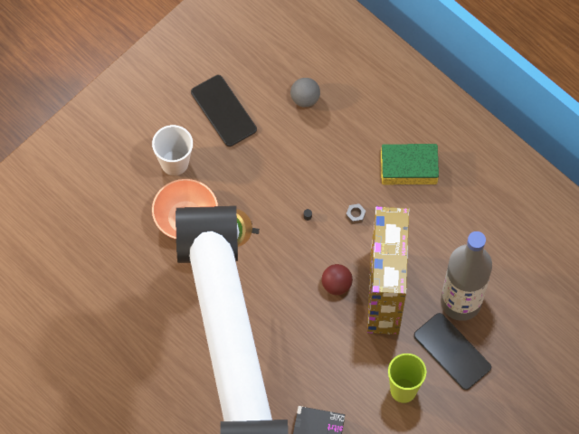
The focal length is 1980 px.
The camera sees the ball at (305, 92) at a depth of 3.73 metres.
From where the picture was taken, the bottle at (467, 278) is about 3.43 metres away.
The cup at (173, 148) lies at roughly 3.73 metres from the camera.
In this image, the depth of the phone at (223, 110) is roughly 3.76 metres.
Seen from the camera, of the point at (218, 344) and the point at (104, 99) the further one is the point at (104, 99).
